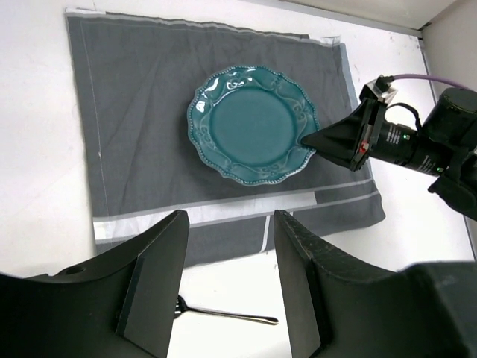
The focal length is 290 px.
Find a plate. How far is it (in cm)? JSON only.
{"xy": [250, 115], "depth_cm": 47.6}
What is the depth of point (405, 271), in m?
0.037
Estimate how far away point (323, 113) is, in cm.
59.3
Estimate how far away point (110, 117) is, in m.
0.427
